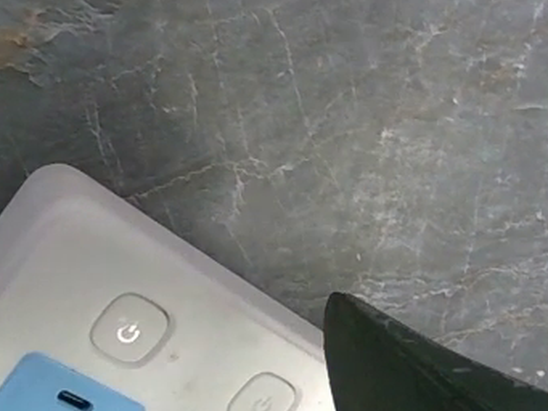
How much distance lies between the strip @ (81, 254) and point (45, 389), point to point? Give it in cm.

roughly 3.2 cm

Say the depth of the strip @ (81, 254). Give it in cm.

roughly 13.5 cm

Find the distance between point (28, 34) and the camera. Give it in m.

roughly 0.144 m

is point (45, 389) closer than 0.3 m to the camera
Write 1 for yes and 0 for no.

1

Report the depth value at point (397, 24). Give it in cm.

roughly 18.2 cm

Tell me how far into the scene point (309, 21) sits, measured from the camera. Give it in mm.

roughly 171 mm

